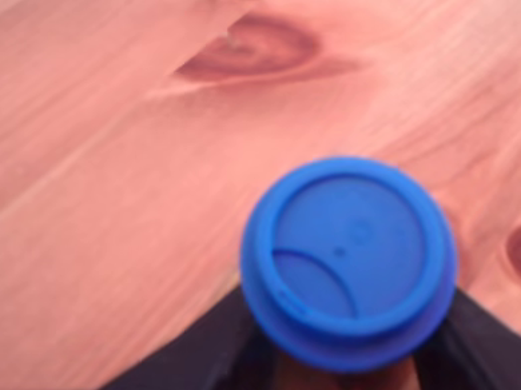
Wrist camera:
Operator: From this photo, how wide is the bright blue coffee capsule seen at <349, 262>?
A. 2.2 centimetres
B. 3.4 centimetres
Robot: B. 3.4 centimetres
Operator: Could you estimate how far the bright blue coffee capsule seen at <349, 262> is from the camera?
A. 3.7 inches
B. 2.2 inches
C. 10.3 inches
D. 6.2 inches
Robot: A. 3.7 inches
